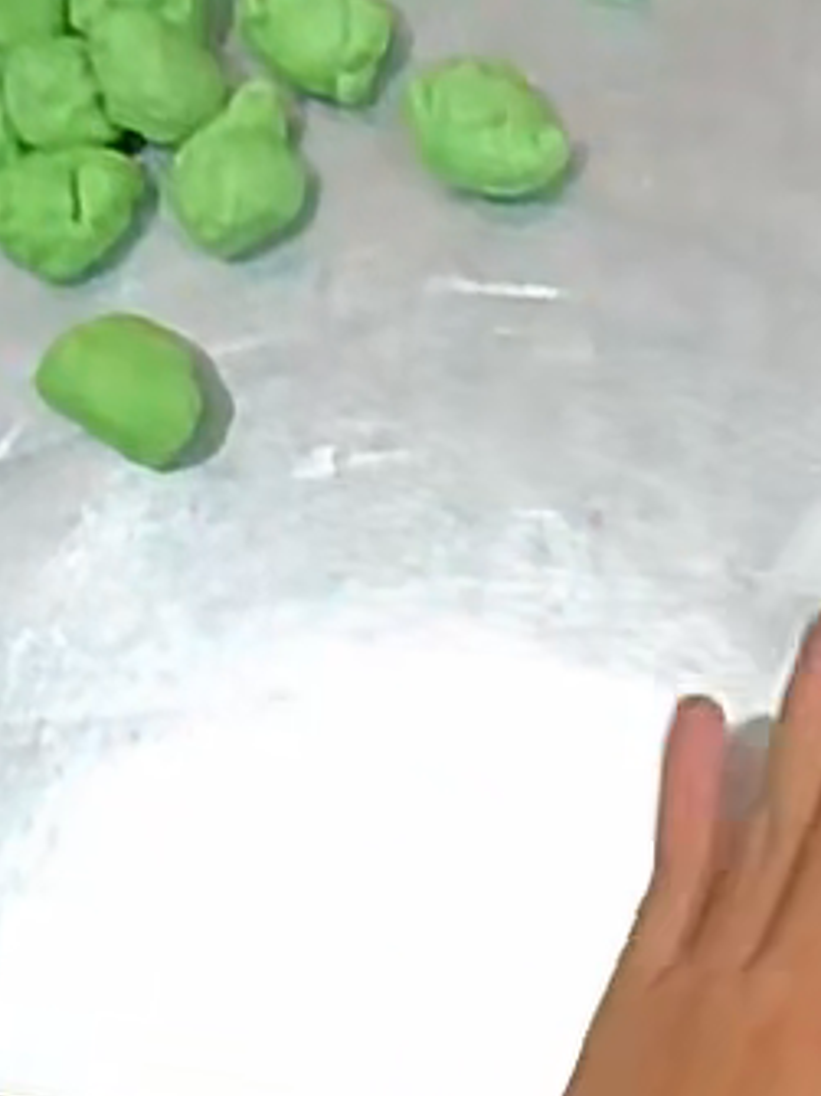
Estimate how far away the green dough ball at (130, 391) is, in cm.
44.0
